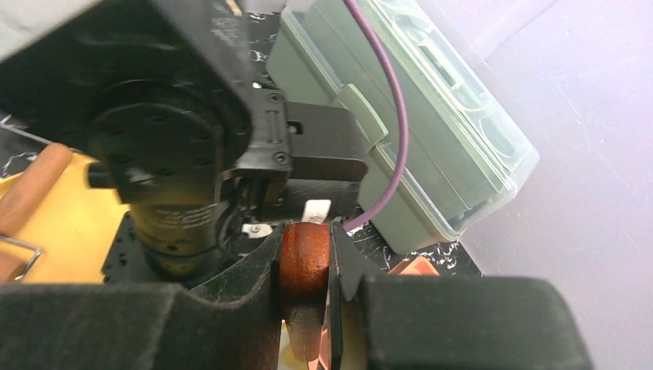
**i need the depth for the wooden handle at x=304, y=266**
It's about 96 mm away.

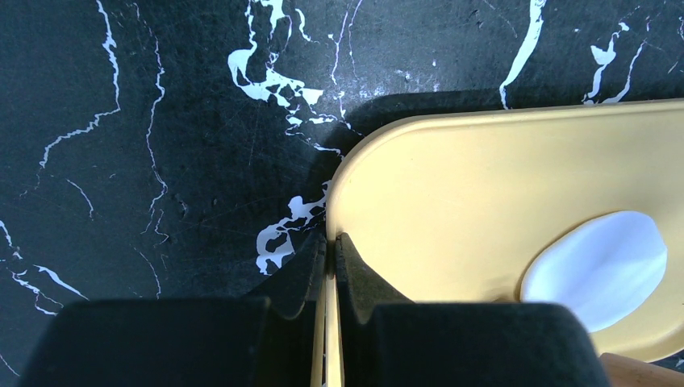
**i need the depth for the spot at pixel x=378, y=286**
It's about 87 mm away.

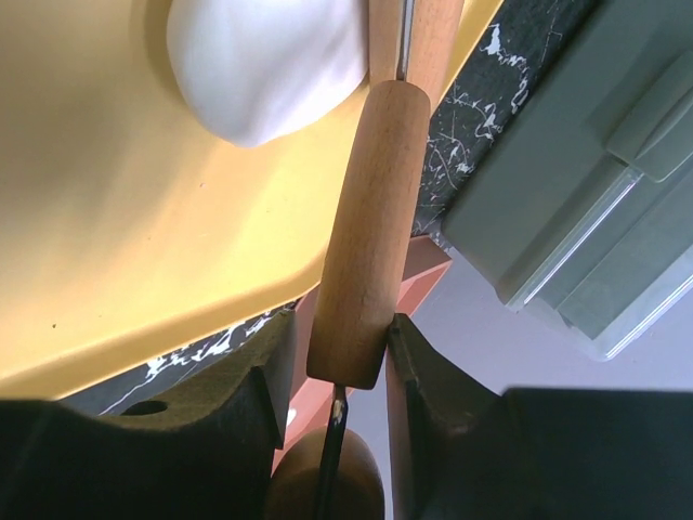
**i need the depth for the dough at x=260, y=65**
It's about 144 mm away.

